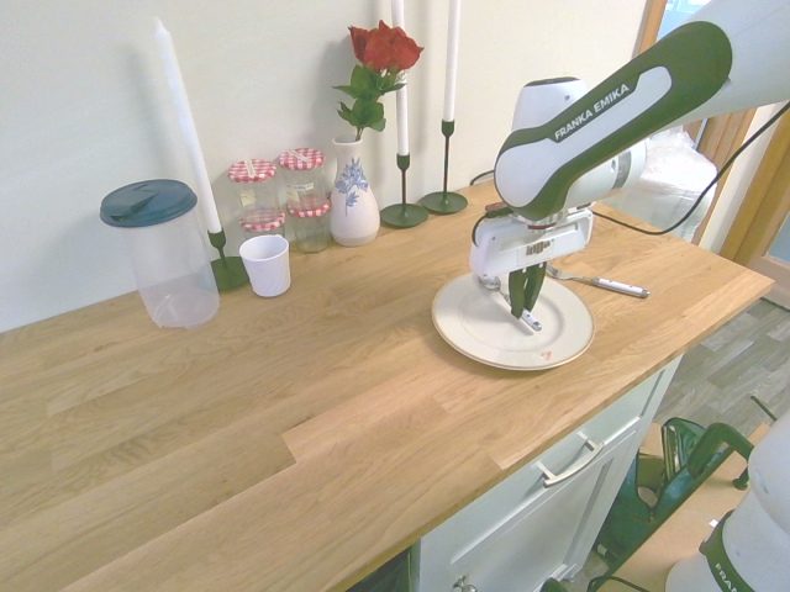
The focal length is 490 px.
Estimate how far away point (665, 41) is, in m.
0.373
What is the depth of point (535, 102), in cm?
57.9
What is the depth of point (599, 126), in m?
0.429
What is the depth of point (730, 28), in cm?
34.9
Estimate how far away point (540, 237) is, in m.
0.695
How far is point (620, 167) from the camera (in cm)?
52.6
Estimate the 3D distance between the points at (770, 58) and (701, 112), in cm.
5.2
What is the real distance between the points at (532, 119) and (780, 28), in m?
0.275
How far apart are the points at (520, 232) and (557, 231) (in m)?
0.070
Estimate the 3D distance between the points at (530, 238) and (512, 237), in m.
0.032
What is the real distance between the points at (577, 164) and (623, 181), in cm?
11.7
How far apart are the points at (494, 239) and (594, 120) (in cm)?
24.4
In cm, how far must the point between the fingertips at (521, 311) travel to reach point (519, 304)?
3.0
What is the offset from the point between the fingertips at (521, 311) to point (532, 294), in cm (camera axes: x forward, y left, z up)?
-2.6, -1.0, 2.8
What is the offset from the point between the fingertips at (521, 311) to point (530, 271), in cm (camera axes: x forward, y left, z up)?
-4.0, -0.3, 6.1
